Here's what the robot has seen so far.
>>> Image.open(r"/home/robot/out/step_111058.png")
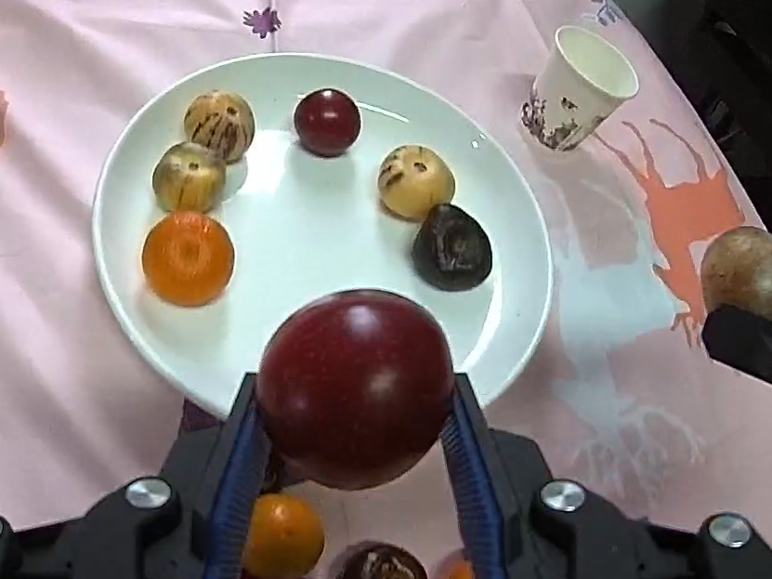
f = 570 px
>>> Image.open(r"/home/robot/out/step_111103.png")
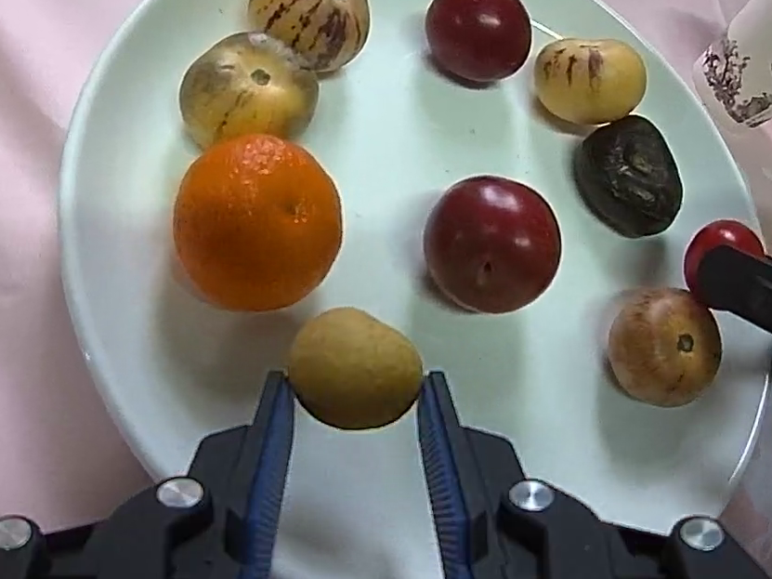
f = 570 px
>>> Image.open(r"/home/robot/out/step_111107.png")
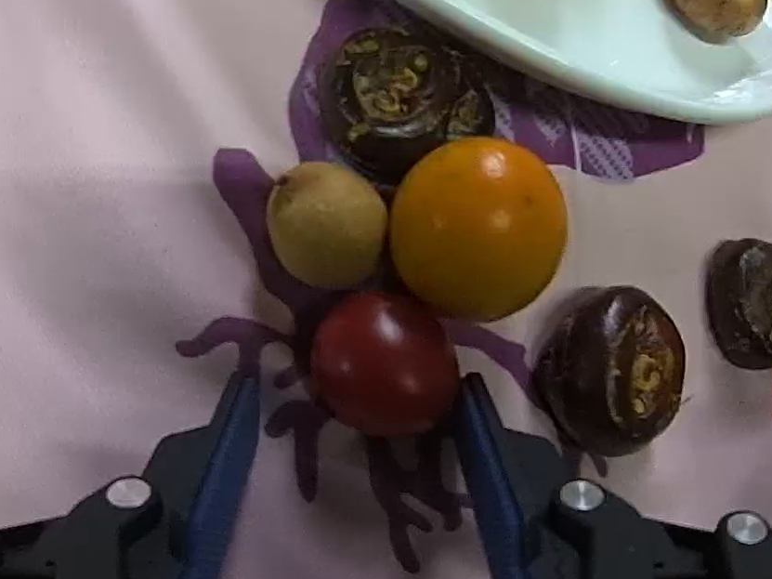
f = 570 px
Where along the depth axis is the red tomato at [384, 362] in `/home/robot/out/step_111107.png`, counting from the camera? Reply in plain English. I'd estimate 11.3 cm.
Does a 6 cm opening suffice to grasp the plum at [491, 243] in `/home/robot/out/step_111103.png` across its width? Yes.
